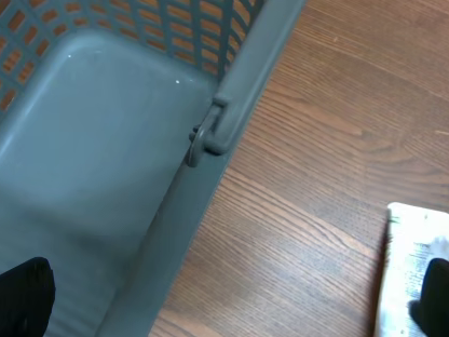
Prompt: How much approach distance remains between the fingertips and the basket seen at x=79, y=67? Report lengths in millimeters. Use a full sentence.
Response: Measured along the approach axis, the fingertips are short of the basket seen at x=79, y=67 by 351 mm.

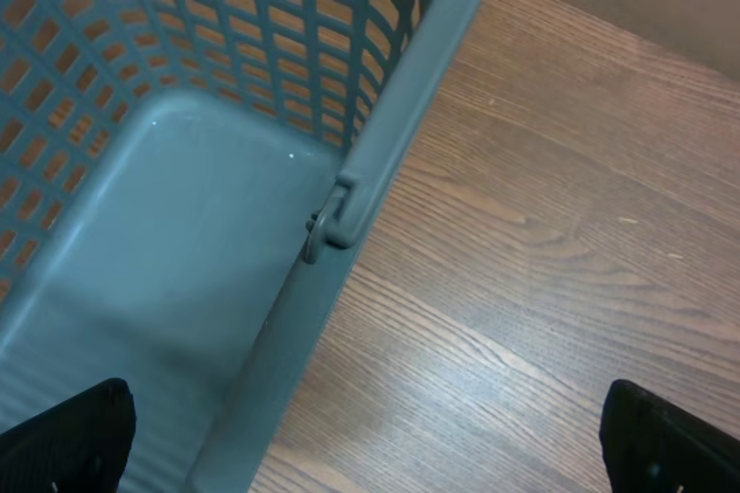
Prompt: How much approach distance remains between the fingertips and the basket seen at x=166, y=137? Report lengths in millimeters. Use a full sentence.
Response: Measured along the approach axis, the fingertips are short of the basket seen at x=166, y=137 by 350 mm.

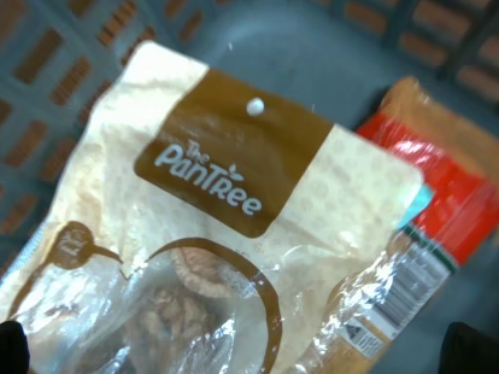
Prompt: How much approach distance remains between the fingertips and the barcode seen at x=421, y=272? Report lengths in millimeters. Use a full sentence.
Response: Measured along the approach axis, the fingertips are short of the barcode seen at x=421, y=272 by 89 mm.

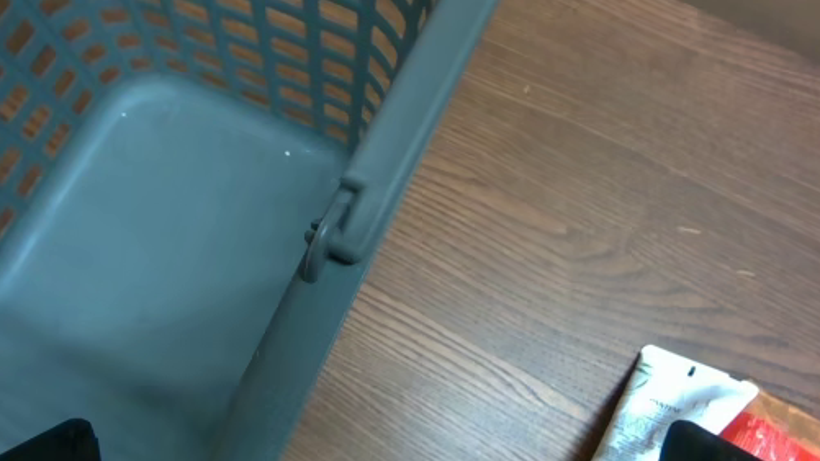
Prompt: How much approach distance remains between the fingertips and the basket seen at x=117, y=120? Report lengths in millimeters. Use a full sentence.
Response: Measured along the approach axis, the fingertips are short of the basket seen at x=117, y=120 by 355 mm.

